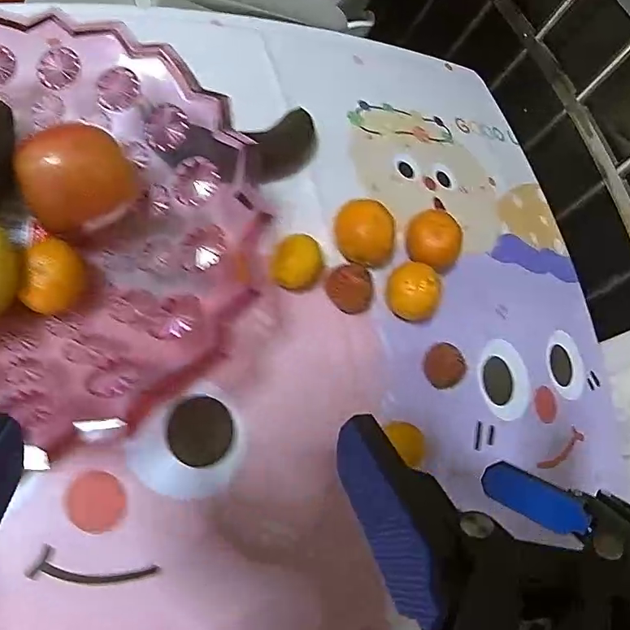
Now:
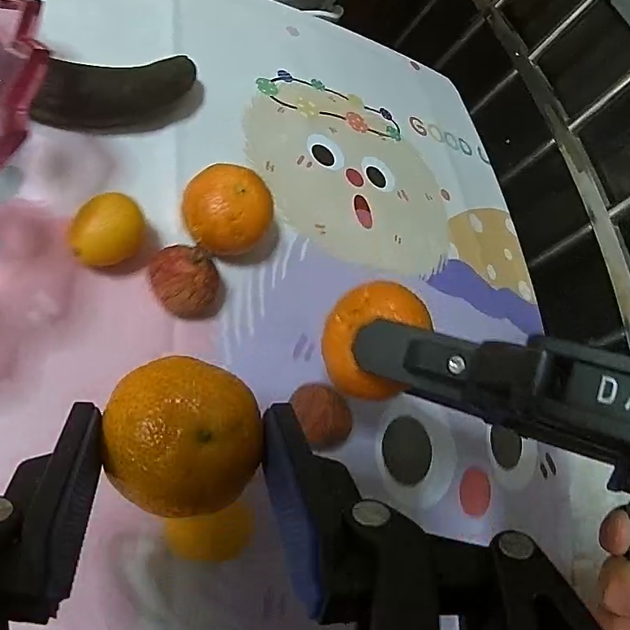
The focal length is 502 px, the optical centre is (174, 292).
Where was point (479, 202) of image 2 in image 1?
[515, 181]
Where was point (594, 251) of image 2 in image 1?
[607, 200]
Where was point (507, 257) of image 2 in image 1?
[543, 222]
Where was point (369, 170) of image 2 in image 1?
[438, 174]
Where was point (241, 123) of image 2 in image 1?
[348, 154]
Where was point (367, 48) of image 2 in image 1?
[414, 61]
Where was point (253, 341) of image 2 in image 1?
[396, 321]
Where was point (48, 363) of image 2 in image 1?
[278, 361]
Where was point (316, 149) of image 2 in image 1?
[400, 166]
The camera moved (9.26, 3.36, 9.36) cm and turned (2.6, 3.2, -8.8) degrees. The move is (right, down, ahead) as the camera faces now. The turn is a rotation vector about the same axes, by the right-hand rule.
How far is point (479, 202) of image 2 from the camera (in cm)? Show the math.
Same point in image 1: (515, 181)
Lens distortion: too large to triangulate
Depth by eye ~ 37.1 cm
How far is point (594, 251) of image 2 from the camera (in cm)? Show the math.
Same point in image 1: (607, 200)
Lens distortion: too large to triangulate
Depth by eye ~ 38.3 cm
